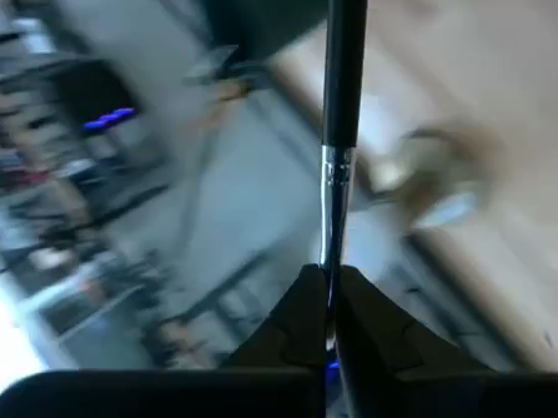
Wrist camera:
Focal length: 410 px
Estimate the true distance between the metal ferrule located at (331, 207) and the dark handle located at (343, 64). About 0.03 m apart.
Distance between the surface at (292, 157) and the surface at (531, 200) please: Just about 1.83 m.
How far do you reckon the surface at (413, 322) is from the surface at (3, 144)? Looks like 3.62 m.
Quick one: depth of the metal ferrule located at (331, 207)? 0.09 m.
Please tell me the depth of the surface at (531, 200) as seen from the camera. About 0.32 m.
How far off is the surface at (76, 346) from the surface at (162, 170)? Best guess: 1.52 m.
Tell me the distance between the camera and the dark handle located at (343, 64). Somewhere near 0.08 m.
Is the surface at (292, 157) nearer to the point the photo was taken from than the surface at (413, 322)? Nope.
